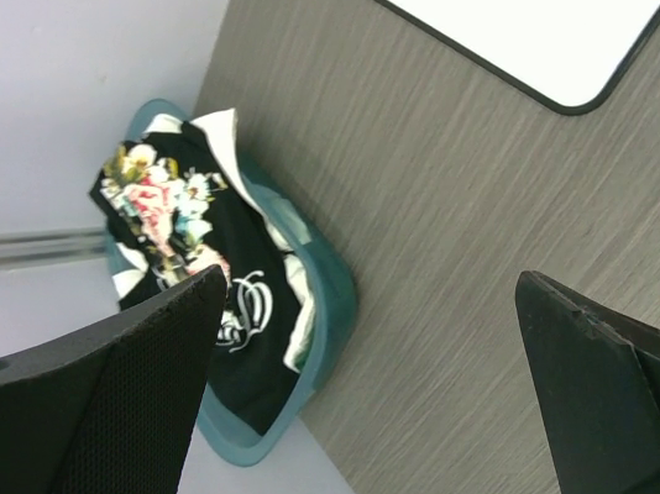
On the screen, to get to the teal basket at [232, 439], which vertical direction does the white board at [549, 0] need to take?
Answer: Down.
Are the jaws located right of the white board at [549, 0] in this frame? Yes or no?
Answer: No.
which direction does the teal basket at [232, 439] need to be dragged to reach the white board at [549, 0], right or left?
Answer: Right.
